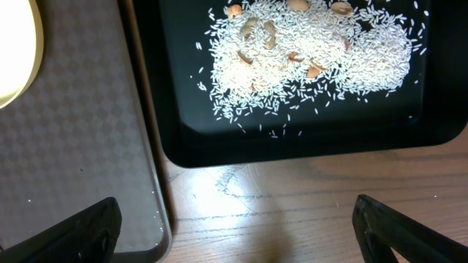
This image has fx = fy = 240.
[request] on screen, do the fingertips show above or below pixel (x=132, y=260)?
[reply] above
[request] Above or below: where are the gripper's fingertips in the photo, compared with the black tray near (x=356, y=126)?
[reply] below
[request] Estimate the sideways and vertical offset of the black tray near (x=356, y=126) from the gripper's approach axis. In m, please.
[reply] right: 0.130 m / down: 0.028 m
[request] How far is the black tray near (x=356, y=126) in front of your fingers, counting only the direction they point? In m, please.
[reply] approximately 0.156 m
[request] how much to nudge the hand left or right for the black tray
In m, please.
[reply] right: 0.130 m
